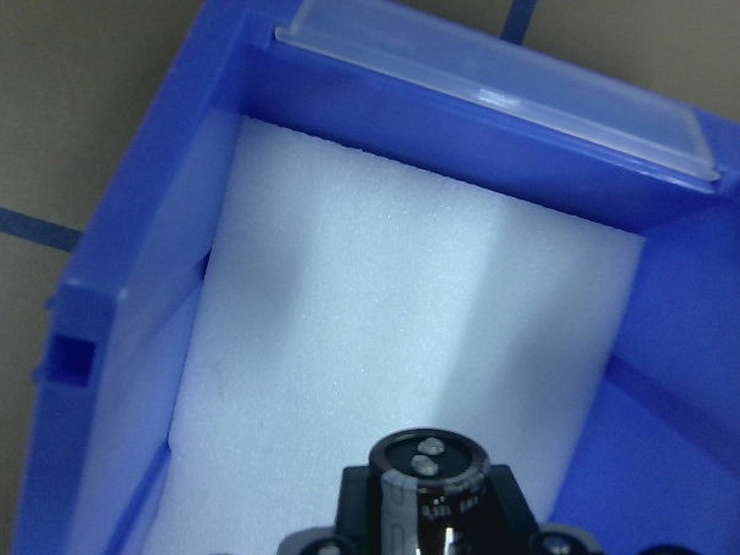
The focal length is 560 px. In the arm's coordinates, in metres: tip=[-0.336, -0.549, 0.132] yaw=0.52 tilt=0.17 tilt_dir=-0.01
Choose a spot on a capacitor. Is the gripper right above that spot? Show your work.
Capacitor: at (427, 471)
Spot straight below the gripper: (379, 383)
Offset right in the picture: about -0.004 m
Offset up in the picture: about 0.019 m (as if seen from straight overhead; perspective puts the point's pixel below the landing spot)
Picture right, in the arm's axes = (cos(yaw), sin(yaw)) = (cos(0.52), sin(0.52)) = (0.868, 0.497)
Picture up, in the arm's axes = (-sin(yaw), cos(yaw)) = (-0.497, 0.868)
Move = offset right * picture right + offset up * picture up = -0.004 * (0.868, 0.497) + 0.019 * (-0.497, 0.868) = (-0.013, 0.015) m
New position = tip + move = (-0.336, -0.549) + (-0.013, 0.015) = (-0.349, -0.534) m
Distance to move = sqrt((-0.013)^2 + 0.015^2) = 0.01985 m
Lined up (within 0.02 m)? 0.01985 < 0.02, so yes
